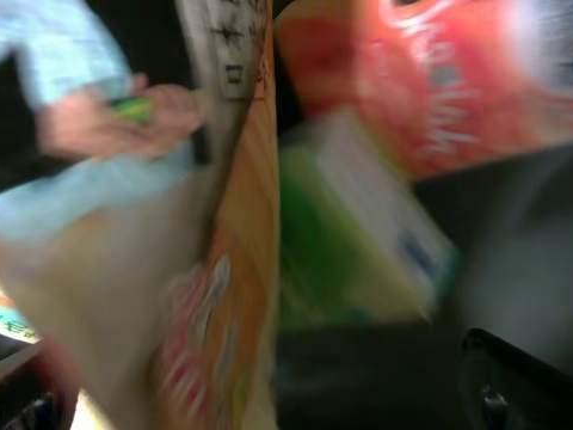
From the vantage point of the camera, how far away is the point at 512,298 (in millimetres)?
135

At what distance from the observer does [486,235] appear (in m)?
0.128

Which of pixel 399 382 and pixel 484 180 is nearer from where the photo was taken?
pixel 484 180

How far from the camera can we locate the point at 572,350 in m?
0.139

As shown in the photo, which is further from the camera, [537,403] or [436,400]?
[436,400]

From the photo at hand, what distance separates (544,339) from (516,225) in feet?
0.155

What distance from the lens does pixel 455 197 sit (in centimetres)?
12.5

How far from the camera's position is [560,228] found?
12.3 cm

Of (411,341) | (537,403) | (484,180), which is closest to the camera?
(537,403)

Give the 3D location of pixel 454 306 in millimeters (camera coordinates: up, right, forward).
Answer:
(-33, 60, 141)

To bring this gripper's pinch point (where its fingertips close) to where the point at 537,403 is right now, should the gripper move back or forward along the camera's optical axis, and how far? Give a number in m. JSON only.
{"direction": "back", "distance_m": 0.028}

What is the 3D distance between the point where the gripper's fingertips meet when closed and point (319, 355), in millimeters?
73

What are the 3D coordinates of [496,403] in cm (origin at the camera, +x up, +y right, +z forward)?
(-3.7, 4.1, 7.8)

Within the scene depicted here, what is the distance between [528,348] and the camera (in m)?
0.142

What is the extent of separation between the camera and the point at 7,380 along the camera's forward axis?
0.070m

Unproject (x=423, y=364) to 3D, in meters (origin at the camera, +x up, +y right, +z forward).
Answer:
(-0.059, 0.053, 0.154)

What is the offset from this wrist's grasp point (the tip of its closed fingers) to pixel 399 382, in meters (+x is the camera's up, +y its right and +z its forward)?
(-0.035, 0.052, 0.065)

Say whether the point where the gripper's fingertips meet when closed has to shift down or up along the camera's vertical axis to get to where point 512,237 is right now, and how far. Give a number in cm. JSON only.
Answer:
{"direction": "up", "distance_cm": 2.7}

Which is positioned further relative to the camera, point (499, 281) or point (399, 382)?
point (399, 382)

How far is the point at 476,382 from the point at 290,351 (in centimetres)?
9.0

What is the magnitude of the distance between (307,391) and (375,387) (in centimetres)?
2.9

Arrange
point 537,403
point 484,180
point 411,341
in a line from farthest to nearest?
point 411,341, point 484,180, point 537,403

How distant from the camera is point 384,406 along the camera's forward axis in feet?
0.544

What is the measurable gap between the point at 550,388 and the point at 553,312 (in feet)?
0.260

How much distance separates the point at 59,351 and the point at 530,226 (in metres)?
0.136

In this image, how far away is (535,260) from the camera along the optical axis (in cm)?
12.8

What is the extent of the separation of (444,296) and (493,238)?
2.7 centimetres
